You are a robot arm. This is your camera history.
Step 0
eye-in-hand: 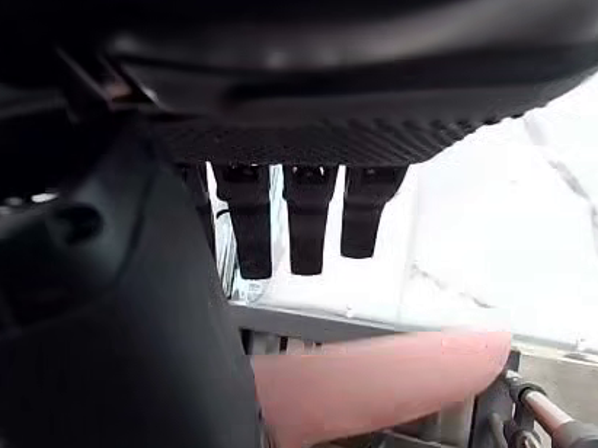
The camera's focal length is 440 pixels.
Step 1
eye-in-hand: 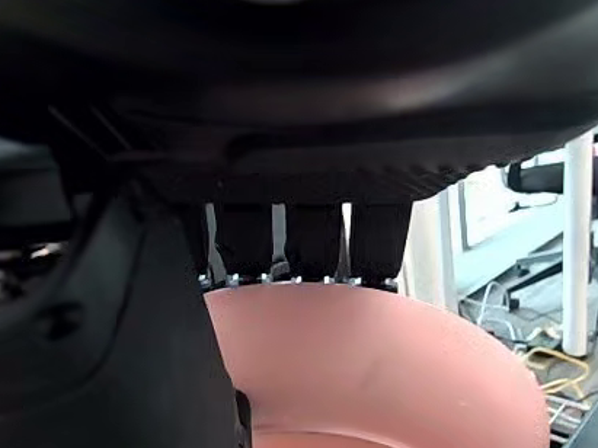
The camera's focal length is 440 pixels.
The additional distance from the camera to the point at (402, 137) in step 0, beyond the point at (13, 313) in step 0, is 2.6 cm.
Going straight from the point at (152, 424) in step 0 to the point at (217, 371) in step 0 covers 1.2 cm.
